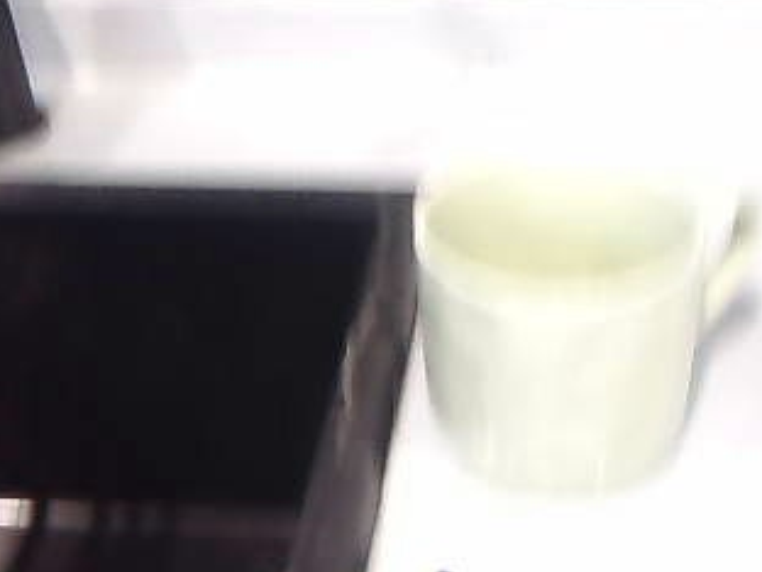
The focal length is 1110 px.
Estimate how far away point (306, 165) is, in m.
0.543
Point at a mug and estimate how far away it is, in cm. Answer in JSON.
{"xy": [562, 328], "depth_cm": 31.5}
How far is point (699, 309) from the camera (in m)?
0.344
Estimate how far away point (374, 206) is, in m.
0.497
